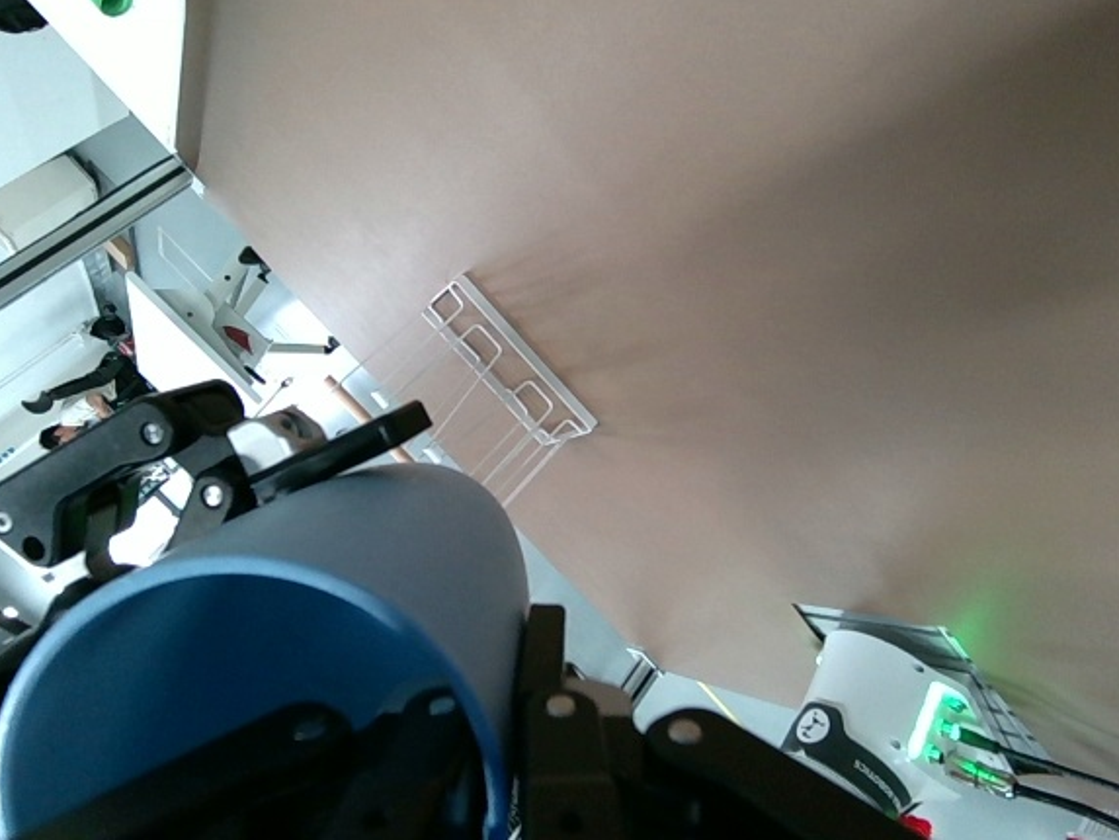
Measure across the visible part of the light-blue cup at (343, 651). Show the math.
Real span ≈ 7.6 cm
Edges: (32, 650), (517, 652)
Span in the image = √((517 - 32)² + (652 - 650)²) = 485 px
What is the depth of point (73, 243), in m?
1.247
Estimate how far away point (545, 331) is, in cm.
78.4
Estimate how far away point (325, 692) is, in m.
0.176
